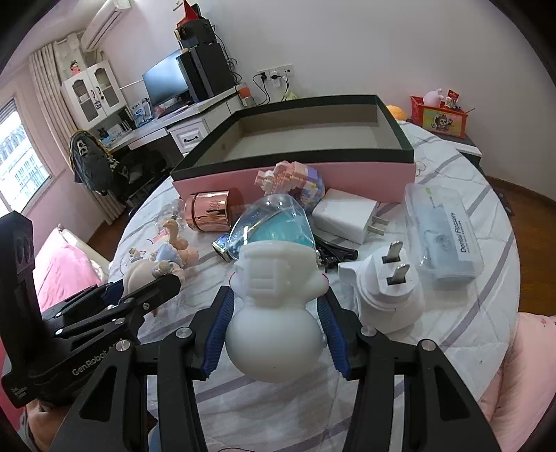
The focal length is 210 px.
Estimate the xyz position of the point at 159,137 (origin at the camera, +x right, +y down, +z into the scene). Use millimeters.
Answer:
(-753, -666, 1150)

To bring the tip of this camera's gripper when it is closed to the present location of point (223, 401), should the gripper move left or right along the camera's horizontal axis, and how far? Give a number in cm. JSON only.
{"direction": "left", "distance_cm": 3.5}

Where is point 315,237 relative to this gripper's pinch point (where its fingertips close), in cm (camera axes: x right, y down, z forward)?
(3.4, -3.7, 5.2)

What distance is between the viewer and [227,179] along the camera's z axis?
0.228 m

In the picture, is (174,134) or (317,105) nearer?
(317,105)

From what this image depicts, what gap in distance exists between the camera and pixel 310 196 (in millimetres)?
188

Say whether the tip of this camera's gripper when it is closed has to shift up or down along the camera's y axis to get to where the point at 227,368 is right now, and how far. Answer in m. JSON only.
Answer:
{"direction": "down", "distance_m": 0.055}

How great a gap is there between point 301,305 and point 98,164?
1797mm

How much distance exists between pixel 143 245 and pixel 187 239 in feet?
0.260

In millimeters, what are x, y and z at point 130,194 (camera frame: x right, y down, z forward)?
(-1215, -376, 1495)

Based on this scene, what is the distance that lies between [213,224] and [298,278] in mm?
147

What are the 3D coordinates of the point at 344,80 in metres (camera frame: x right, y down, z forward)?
(0.432, -0.975, 1.002)

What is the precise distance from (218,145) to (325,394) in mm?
370

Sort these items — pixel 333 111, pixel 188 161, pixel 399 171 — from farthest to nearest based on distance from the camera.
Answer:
1. pixel 333 111
2. pixel 188 161
3. pixel 399 171

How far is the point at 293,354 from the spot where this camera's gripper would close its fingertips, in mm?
52

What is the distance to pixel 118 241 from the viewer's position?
1.649 metres

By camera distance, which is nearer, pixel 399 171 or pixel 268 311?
pixel 268 311

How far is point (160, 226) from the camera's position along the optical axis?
0.883ft

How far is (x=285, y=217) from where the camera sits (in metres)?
0.175

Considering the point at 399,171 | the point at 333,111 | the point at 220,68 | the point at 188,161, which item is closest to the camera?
the point at 399,171

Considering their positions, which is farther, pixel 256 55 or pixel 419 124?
pixel 256 55

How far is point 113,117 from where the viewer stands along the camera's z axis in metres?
1.618

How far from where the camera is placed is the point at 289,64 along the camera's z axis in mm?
1029

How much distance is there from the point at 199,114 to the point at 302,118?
3.026 feet

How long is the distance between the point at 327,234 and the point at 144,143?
1600 millimetres

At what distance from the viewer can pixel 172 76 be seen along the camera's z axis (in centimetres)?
112.8

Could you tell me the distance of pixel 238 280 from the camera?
98 millimetres
